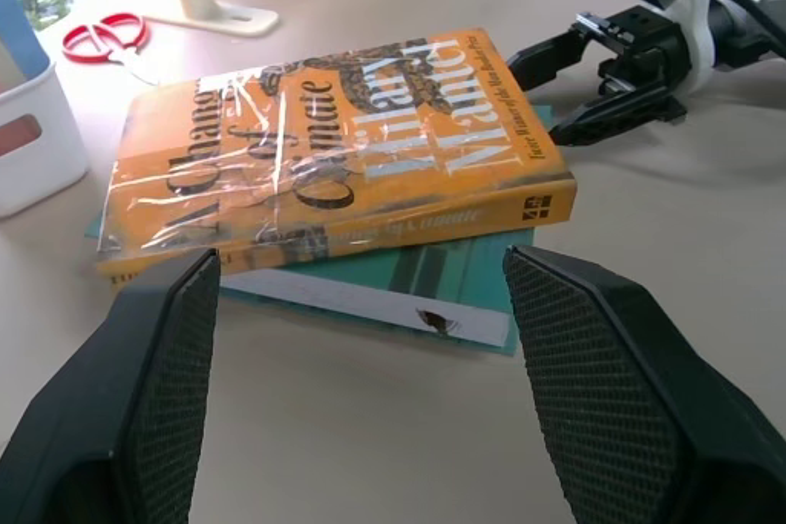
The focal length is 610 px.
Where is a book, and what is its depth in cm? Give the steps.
Location: (408, 143)
Edge pixels: (109, 192), (539, 121)
Size in pixels = √((539 - 109)² + (192 - 121)²) = 436 px
Physical size ≈ 22.6 cm
Depth = focal length × physical size / size in pixels = 610 × 22.6 / 436 = 31.6 cm
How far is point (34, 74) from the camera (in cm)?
38.6
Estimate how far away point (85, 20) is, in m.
0.62
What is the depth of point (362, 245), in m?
0.28
